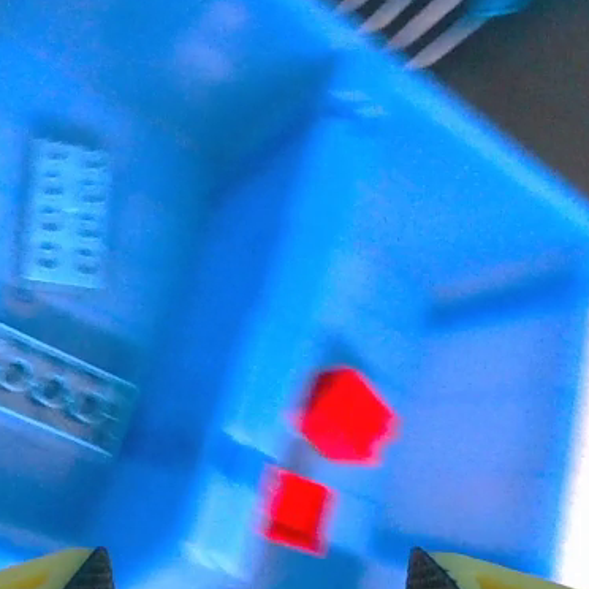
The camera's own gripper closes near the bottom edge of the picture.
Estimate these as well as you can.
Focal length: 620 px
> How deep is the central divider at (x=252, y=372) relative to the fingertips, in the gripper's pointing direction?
Around 4.2 in forward.
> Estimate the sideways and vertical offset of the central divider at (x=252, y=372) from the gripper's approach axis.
The gripper should go 0.1 in left and 0.9 in down.
